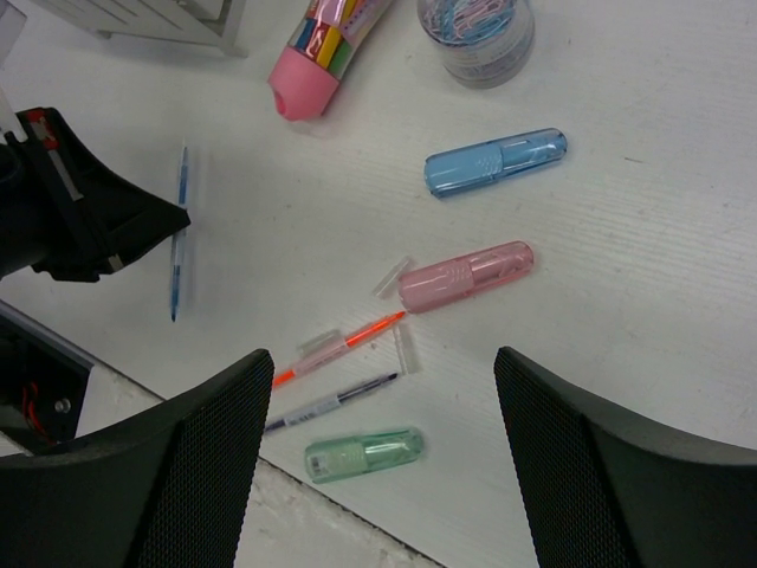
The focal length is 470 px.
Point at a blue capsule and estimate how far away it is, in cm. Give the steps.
Position in the image: (497, 162)
Edge pixels: (424, 179), (566, 143)
Apparent size = sqrt((566 - 424)**2 + (179 - 143)**2) = 146 px
Physical size ~ 8.5 cm
Depth = focal length * physical size / apparent size = 470 * 8.5 / 146 = 27.4 cm
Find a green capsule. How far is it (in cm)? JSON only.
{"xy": [364, 454], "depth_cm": 30.7}
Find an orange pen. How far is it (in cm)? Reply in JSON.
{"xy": [337, 349], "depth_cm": 32.1}
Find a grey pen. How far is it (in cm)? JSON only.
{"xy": [331, 405], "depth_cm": 32.2}
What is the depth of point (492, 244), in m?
0.289
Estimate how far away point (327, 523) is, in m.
0.323
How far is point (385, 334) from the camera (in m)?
0.315
